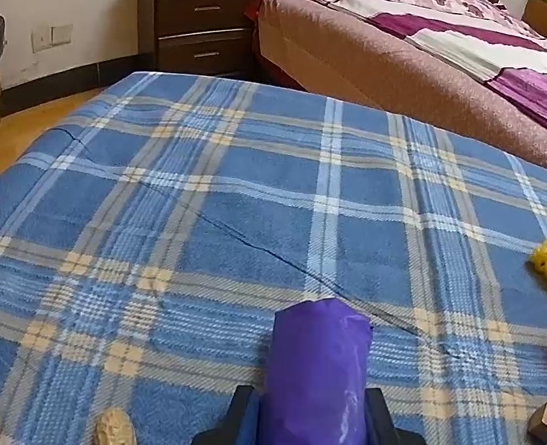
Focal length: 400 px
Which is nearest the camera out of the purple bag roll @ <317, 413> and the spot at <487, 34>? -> The purple bag roll @ <317, 413>
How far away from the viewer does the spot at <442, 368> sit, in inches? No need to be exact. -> 6 inches
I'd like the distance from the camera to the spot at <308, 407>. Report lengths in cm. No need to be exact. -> 10 centimeters
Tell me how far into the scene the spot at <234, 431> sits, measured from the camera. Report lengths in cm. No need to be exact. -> 9 centimeters
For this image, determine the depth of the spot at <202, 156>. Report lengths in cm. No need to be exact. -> 23 centimeters
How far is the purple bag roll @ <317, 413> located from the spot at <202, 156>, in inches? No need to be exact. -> 7 inches
